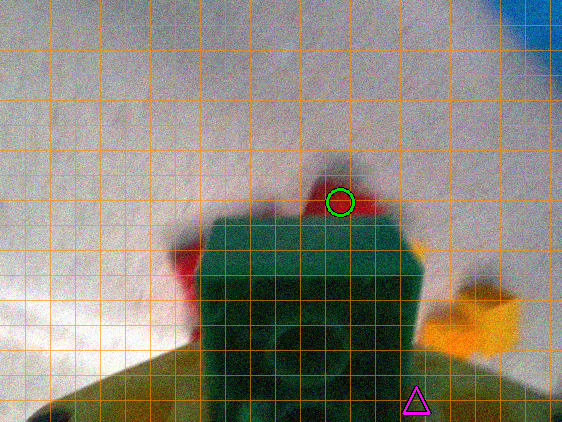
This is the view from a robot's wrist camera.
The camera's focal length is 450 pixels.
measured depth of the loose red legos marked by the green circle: 233 mm
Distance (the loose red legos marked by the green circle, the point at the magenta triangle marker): 171 mm
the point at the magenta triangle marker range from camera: 65 mm
